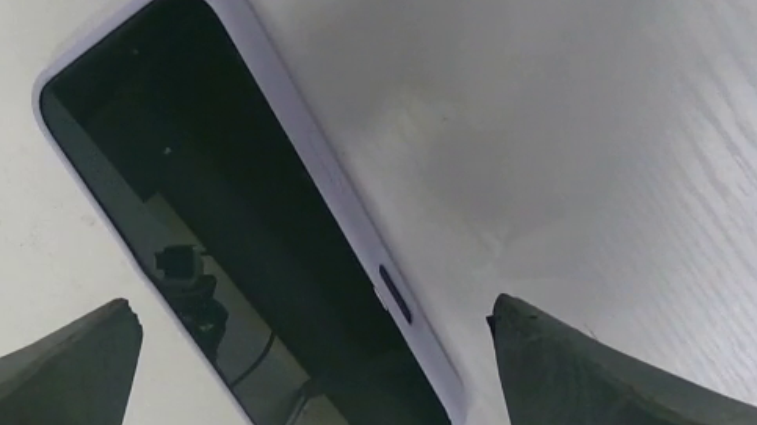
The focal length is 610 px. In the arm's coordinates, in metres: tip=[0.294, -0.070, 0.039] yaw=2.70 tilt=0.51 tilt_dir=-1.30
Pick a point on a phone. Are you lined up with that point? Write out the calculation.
Phone: at (179, 116)
Going straight down, the gripper lands at: (338, 275)
Gap right in the picture: about -0.044 m
Gap up in the picture: about 0.039 m
Picture right, in the arm's axes = (cos(yaw), sin(yaw)) = (cos(2.70), sin(2.70)) = (-0.904, 0.427)
Picture up, in the arm's axes = (-sin(yaw), cos(yaw)) = (-0.427, -0.904)
Move = gap right * picture right + gap up * picture up = -0.044 * (-0.904, 0.427) + 0.039 * (-0.427, -0.904) = (0.023, -0.054) m
New position = tip + move = (0.294, -0.070) + (0.023, -0.054) = (0.317, -0.124) m
Length of the move = sqrt(0.023^2 + (-0.054)^2) = 0.059 m
Lined up (within 0.02 m)? 0.059 >= 0.02, so no
